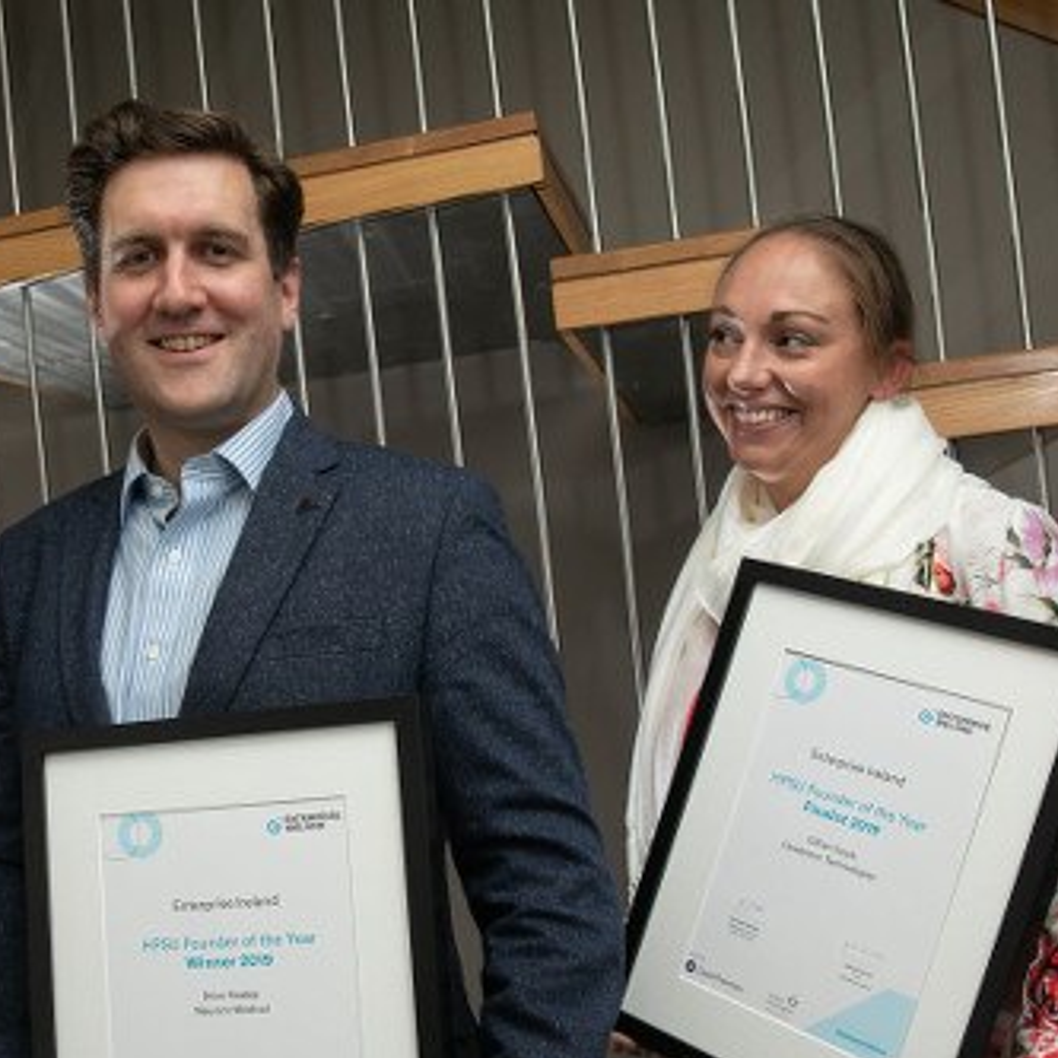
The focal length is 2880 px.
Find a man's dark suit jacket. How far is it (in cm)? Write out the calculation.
Position in the image: (303, 640)
Edge pixels: (30, 519), (614, 1008)
Size in pixels = sqrt((614 - 30)^2 + (1008 - 519)^2) = 762 px
Physical size ≈ 61.2 cm
Distance from the camera = focal length * physical size / size in pixels = 2880 * 61.2 / 762 = 231.3 cm
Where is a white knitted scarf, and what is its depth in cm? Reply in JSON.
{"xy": [818, 538], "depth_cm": 280.2}
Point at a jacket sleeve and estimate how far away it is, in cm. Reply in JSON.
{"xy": [519, 868], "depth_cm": 226.0}
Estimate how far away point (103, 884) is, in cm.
229.4
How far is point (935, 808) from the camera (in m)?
2.437
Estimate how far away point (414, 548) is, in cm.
231.5
